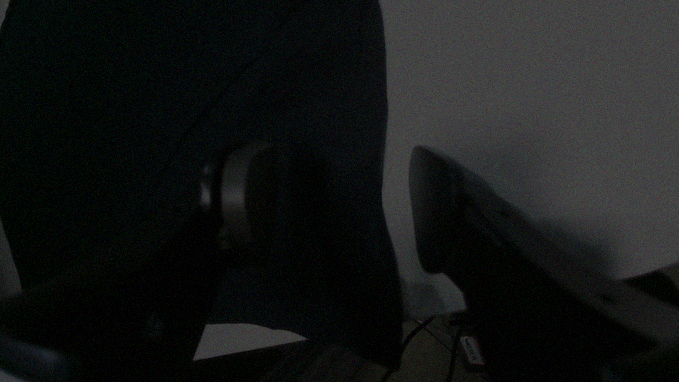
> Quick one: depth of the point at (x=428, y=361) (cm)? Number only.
90.4
